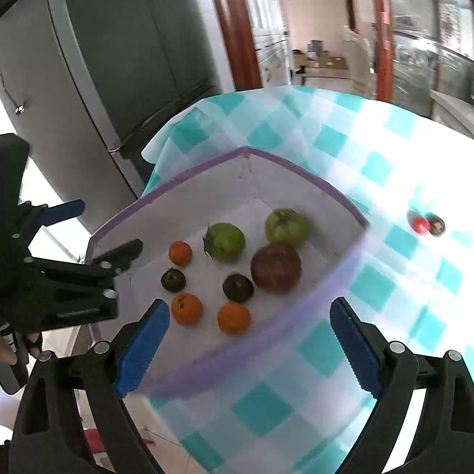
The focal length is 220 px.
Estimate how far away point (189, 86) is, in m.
0.73
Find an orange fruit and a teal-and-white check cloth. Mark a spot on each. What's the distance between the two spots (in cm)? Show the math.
Orange fruit: pixel (234, 318), depth ≈ 26.3 cm
Teal-and-white check cloth: pixel (266, 400), depth ≈ 22.2 cm
Offset in the image plane ≈ 10.7 cm
Depth offset = 26.3 − 22.2 = 4.1 cm
Distance = √(offset in the image plane² + depth offset²) = √(10.7² + 4.1²) = 11.5 cm
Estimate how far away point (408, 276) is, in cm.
28.3
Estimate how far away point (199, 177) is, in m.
0.35
